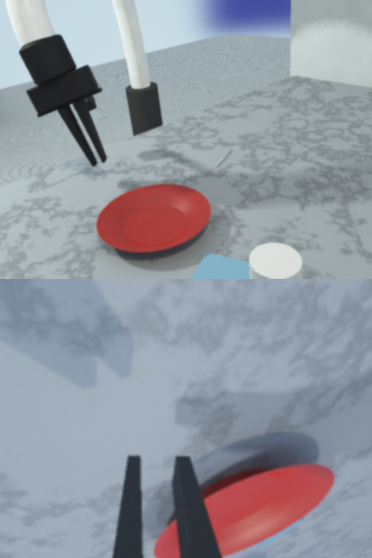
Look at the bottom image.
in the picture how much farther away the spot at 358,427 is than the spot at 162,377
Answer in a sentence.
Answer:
The spot at 358,427 is 11.1 cm farther back.
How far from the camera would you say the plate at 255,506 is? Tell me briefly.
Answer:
About 27.6 cm.
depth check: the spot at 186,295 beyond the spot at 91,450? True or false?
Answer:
False
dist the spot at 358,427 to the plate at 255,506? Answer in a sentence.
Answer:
It comes to 10.0 cm.
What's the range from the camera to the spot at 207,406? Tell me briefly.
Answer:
Estimated at 15.8 cm.
